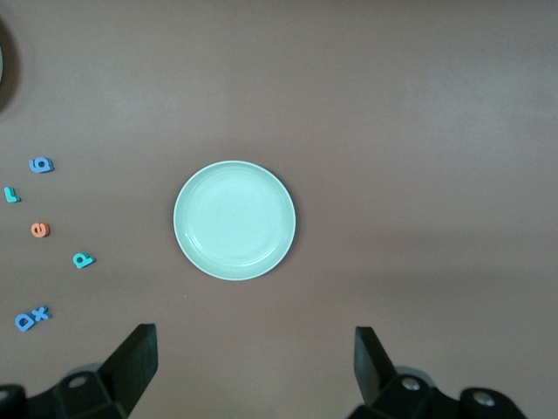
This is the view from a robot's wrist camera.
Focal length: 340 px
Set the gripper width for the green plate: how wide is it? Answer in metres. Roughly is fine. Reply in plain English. The green plate is approximately 0.20 m in width.
